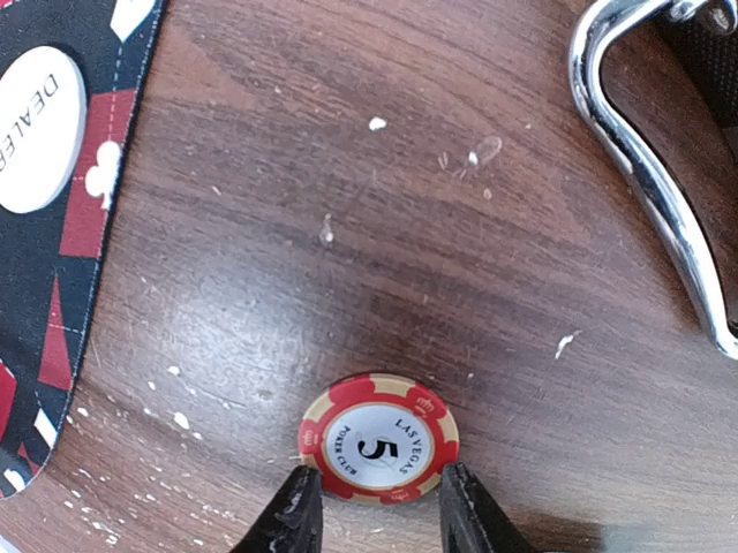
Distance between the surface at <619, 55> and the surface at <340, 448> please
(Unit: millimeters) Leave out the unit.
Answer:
118
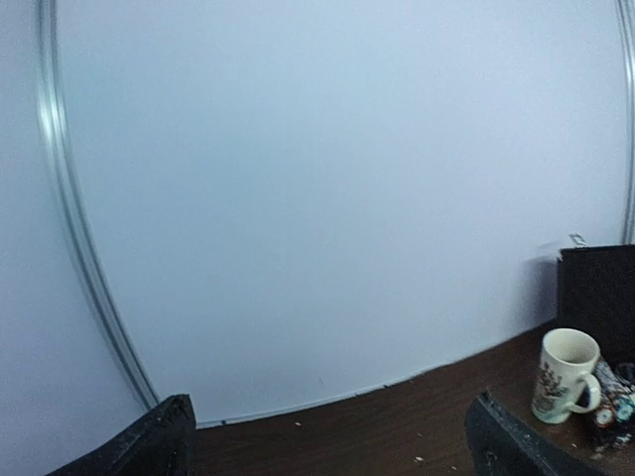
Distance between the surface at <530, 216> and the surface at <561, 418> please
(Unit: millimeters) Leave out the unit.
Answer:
378
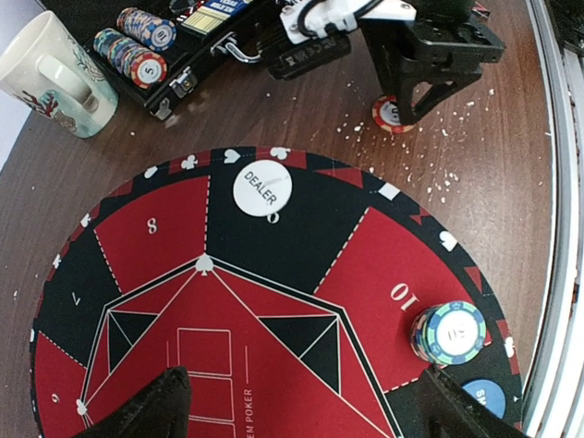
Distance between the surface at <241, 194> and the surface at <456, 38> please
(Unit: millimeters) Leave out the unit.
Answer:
188
